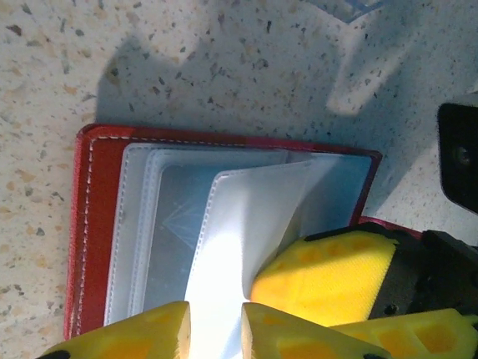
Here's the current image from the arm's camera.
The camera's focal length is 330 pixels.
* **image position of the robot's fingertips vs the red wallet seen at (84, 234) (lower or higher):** Lower.
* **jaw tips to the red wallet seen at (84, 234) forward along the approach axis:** 0.007m.
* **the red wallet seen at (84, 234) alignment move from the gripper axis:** 0.036m to the left; 0.024m up.
